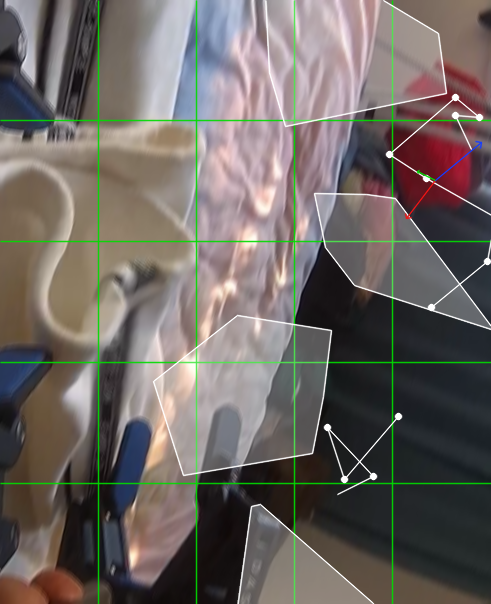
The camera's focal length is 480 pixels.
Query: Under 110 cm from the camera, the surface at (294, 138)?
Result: Yes
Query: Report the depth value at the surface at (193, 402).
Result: Approximately 56.9 cm
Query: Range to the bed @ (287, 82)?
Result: Approximately 46.1 cm
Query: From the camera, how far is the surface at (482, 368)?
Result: Approximately 161.2 cm
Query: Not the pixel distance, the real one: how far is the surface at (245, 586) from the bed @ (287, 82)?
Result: Approximately 44.5 cm
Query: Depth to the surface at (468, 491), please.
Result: Approximately 173.9 cm
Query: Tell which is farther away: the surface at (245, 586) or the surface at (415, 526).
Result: The surface at (415, 526)
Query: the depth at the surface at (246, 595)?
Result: Approximately 17.9 cm
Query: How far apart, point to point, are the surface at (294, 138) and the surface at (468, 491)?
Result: Approximately 178.8 cm
